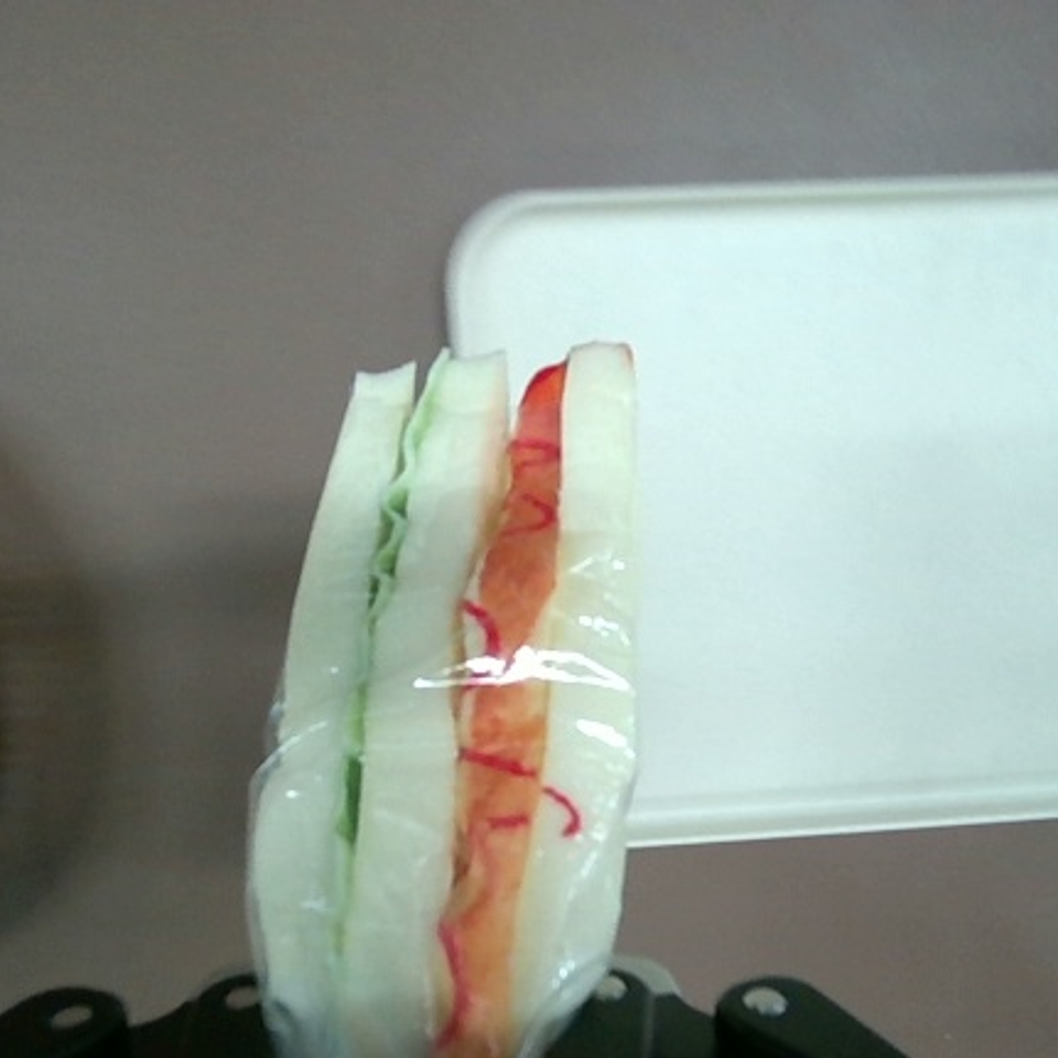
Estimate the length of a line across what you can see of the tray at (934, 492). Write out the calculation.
Real size ≈ 27.3 cm
Opposite edges: (896, 184), (919, 826)
Size in pixels = √((919 - 896)² + (826 - 184)²) = 642 px
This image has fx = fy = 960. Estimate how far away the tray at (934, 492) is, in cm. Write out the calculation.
Distance from the camera = focal length × real size / size in pixels = 960 × 27.3 / 642 = 40.8 cm
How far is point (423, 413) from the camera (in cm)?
17.1
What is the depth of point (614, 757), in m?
0.13
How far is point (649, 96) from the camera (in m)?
0.36
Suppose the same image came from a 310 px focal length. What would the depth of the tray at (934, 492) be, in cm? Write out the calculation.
Distance from the camera = focal length × real size / size in pixels = 310 × 27.3 / 642 = 13.2 cm
